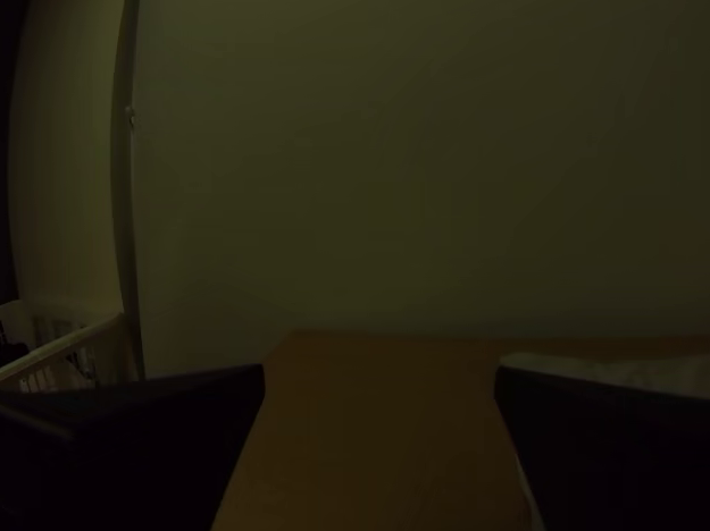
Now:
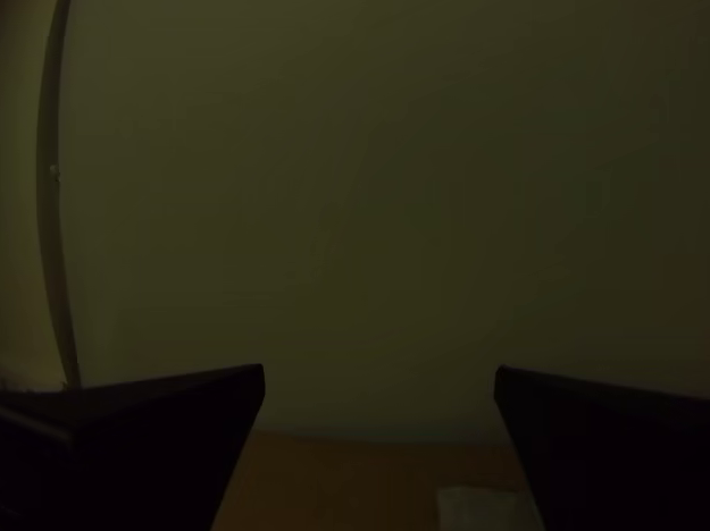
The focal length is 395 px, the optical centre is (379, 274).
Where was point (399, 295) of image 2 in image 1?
[453, 185]
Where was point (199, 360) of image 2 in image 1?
[263, 262]
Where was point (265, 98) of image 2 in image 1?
[330, 29]
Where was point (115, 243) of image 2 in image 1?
[189, 160]
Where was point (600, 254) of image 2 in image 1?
[629, 152]
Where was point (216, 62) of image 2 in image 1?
[286, 5]
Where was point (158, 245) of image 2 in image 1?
[231, 156]
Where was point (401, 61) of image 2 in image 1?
out of view
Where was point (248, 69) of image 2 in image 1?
[315, 9]
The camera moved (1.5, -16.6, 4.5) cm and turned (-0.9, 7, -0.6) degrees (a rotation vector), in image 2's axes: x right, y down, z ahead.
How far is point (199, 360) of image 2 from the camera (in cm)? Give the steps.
Same point in image 1: (263, 262)
Lens distortion: too large to triangulate
Depth ≈ 55.7 cm
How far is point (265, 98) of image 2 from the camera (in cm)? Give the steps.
Same point in image 1: (330, 29)
Lens distortion: too large to triangulate
Depth ≈ 47.0 cm
